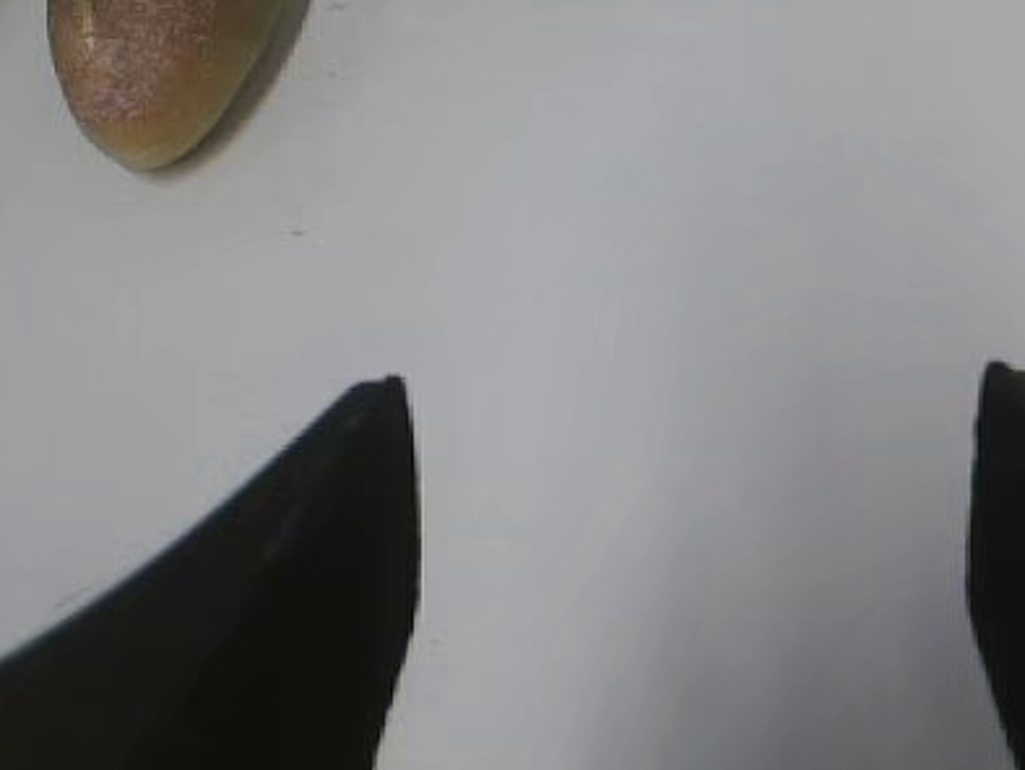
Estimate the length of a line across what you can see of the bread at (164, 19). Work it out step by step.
True span ~ 7.1 cm
Opposite edges: (48, 19), (282, 19)
Span in pixels = 282 - 48 = 234 px
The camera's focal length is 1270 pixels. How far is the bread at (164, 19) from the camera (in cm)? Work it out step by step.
Depth = focal length * true span / span in pixels = 1270 * 7.1 / 234 = 38.5 cm
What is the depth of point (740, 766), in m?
0.310
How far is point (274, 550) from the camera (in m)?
0.087
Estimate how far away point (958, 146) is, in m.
0.413
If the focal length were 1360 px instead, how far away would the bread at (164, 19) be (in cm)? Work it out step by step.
Depth = focal length * true span / span in pixels = 1360 * 7.1 / 234 = 41.3 cm
